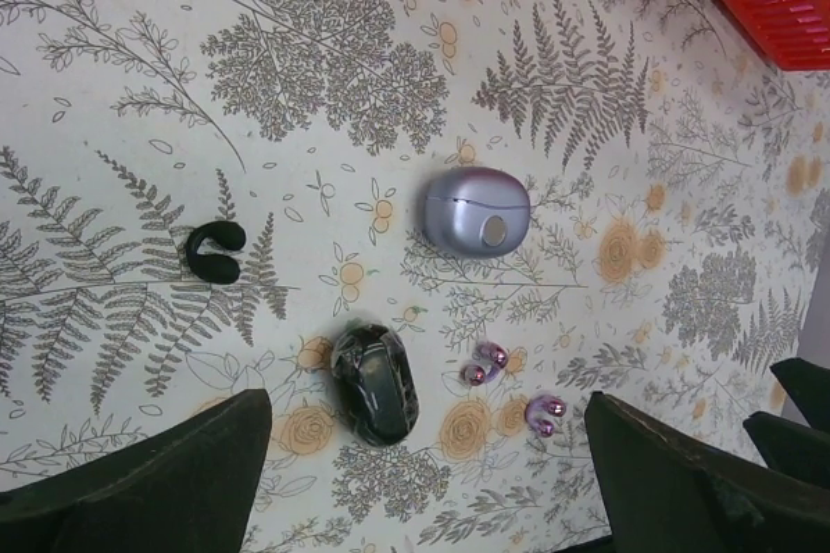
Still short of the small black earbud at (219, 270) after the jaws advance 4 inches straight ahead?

No.

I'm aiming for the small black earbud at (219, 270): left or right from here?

Easy: left.

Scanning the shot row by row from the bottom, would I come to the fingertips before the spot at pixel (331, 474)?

No.

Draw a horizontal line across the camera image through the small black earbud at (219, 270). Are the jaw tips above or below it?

In the camera image, the jaw tips are below the small black earbud at (219, 270).

